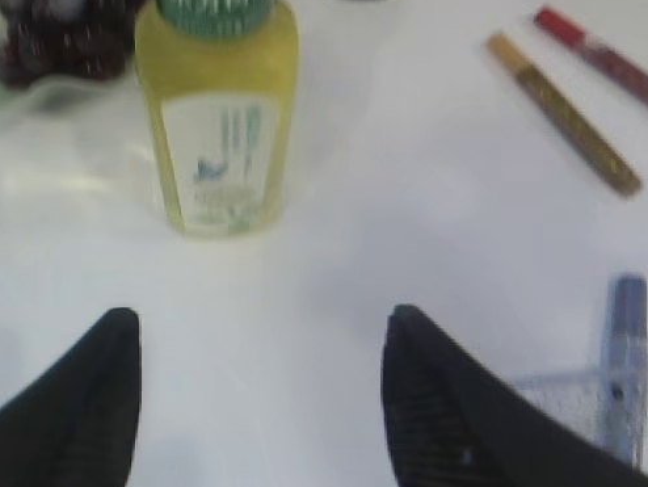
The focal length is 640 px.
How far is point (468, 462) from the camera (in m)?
0.079
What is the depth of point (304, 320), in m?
0.310
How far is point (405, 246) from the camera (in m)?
0.332
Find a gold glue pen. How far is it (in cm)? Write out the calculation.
Location: (547, 97)
Opposite edges: (490, 38), (634, 192)
Size in pixels = √((634 - 490)² + (192 - 38)²) = 211 px
Actual size ≈ 12.3 cm
Depth = focal length × actual size / size in pixels = 640 × 12.3 / 211 = 37.3 cm
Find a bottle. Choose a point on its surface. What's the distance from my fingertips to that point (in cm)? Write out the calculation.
Where the fingertips would meet: at (261, 350), depth ≈ 12.0 cm
Bottle: at (215, 32), depth ≈ 20.6 cm
Ahead = object depth - fingertip depth = 20.6 - 12.0 = 8.6 cm
Right of the fingertips ≈ -1.3 cm
Down from the fingertips ≈ -7.9 cm
Distance = √(ahead² + right² + down²) = √(8.6² + (-1.3)² + (-7.9)²) = 11.7 cm
